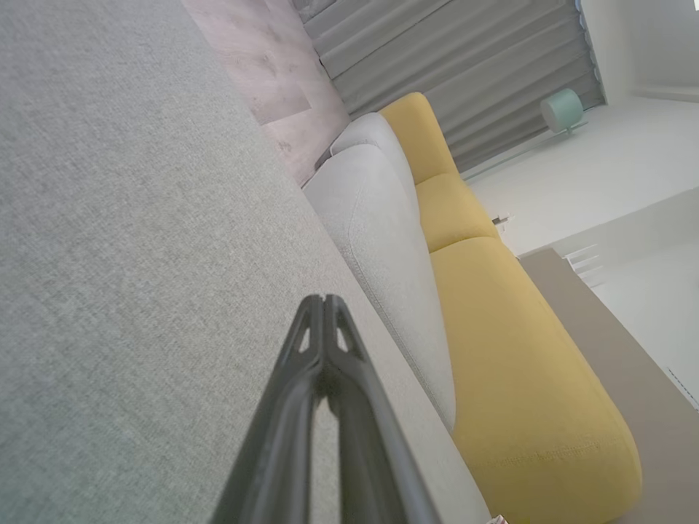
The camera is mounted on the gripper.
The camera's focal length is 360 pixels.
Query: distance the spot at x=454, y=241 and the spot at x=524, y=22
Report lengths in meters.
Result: The distance separating the spot at x=454, y=241 and the spot at x=524, y=22 is roughly 2.46 meters.
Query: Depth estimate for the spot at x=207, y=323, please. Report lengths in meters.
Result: The spot at x=207, y=323 is at a depth of 0.17 meters.
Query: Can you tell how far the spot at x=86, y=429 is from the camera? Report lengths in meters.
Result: Relative to the camera, the spot at x=86, y=429 sits at a depth of 0.11 meters.
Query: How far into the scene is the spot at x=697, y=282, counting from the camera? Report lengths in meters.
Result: In camera coordinates, the spot at x=697, y=282 has a depth of 1.58 meters.
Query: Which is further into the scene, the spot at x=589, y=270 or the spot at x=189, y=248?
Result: Of the spot at x=589, y=270 and the spot at x=189, y=248, the more remote from the camera is the spot at x=589, y=270.
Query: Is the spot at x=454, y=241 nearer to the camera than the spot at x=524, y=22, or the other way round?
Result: Depth-wise, of the spot at x=524, y=22 and the spot at x=454, y=241, the nearer is the spot at x=454, y=241.
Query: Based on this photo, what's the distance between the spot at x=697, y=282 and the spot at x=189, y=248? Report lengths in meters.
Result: As the crow flies, the spot at x=697, y=282 to the spot at x=189, y=248 is 2.11 meters.
